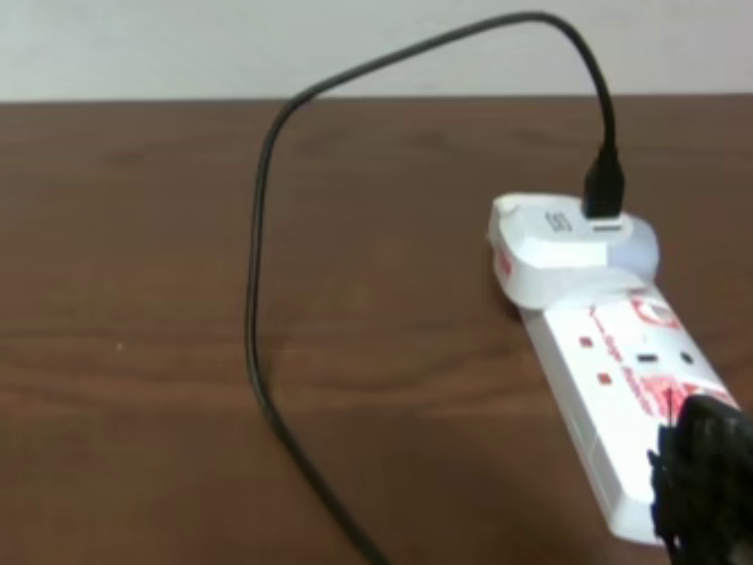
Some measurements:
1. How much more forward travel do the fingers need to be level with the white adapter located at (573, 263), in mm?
216
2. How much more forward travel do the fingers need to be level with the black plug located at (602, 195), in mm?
238
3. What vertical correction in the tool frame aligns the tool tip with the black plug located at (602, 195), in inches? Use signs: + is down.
+2.5
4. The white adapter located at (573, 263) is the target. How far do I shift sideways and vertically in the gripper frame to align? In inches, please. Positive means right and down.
(+5.0, +3.4)
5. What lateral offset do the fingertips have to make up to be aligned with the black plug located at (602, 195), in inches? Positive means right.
+5.7
